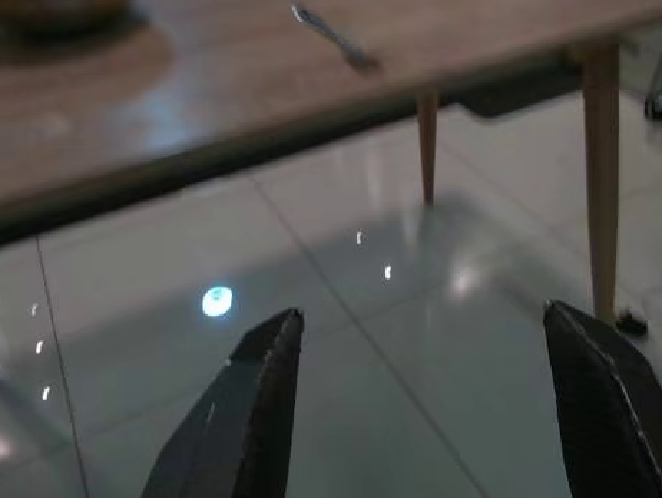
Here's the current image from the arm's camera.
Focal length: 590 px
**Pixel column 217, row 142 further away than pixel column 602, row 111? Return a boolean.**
False

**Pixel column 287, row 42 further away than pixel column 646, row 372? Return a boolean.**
True

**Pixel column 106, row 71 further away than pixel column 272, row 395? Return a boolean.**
True

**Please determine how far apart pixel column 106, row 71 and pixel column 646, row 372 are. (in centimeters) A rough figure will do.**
45 centimetres

